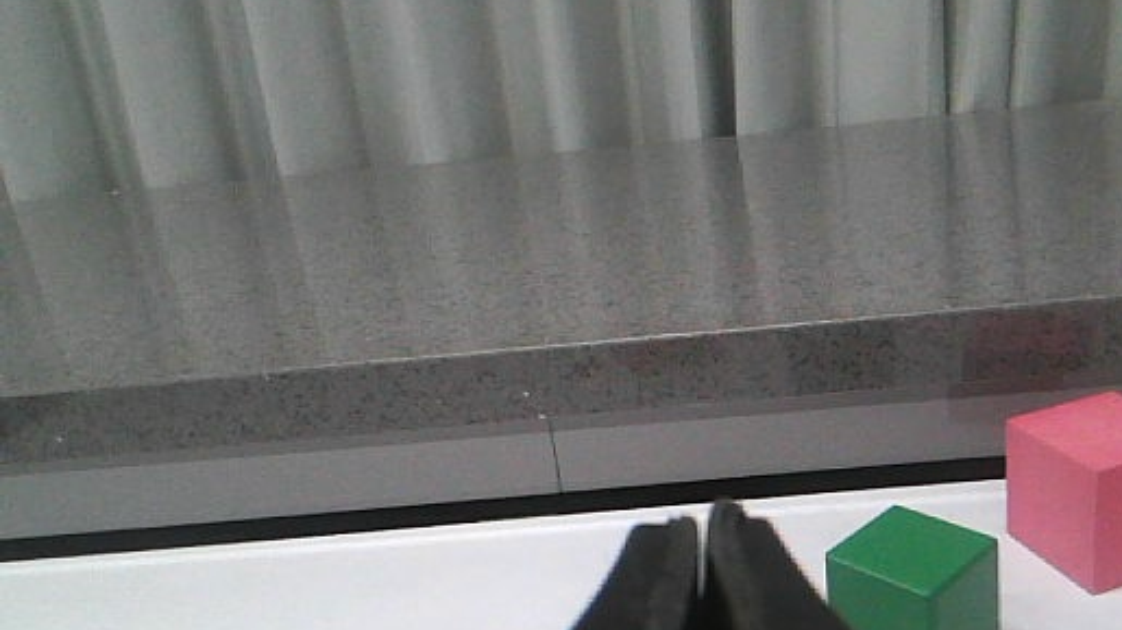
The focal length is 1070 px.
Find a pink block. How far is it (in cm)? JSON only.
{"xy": [1105, 471], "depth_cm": 43.8}
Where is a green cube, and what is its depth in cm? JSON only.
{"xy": [911, 576], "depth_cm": 39.7}
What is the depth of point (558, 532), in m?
0.553
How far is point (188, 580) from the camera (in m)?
0.546
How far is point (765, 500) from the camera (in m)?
0.563
